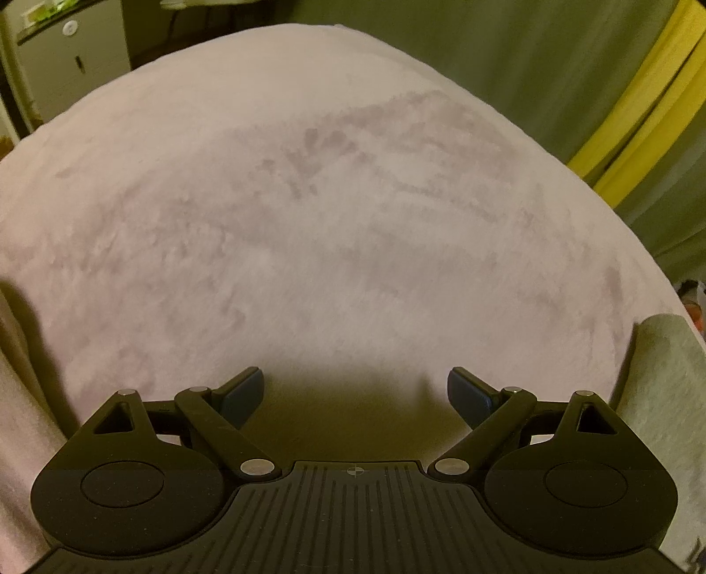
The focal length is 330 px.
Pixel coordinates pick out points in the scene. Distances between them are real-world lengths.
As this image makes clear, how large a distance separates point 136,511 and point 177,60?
48.5cm

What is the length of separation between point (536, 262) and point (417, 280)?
0.123 m

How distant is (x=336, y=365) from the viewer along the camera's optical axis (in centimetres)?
18.6

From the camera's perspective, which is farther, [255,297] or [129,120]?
[129,120]

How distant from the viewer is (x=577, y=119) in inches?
30.85

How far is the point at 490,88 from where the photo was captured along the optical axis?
2.932 feet

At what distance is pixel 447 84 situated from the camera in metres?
0.387

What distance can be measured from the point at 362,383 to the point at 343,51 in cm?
42.7

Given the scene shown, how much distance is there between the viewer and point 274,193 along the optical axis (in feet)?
0.755

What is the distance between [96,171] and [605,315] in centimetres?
49.0

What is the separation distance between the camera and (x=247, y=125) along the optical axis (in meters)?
0.258

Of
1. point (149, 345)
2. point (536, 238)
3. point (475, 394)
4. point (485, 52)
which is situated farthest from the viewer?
point (485, 52)

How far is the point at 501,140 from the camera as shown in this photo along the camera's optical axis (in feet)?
1.123

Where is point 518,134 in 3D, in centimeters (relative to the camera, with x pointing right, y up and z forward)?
(21.8, 21.3, 36.9)

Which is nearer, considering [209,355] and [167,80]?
[209,355]

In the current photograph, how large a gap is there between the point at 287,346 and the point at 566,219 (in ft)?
1.030

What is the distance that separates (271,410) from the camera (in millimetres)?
168

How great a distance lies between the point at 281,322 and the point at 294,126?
18.4 cm

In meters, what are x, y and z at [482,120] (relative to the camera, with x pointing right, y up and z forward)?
(0.158, 0.216, 0.352)

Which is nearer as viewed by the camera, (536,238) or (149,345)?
(149,345)

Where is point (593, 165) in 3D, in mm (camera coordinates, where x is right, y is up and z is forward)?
(794, 427, 833)

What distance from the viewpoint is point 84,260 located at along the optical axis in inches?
6.97

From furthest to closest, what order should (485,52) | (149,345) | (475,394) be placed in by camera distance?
(485,52) > (149,345) > (475,394)
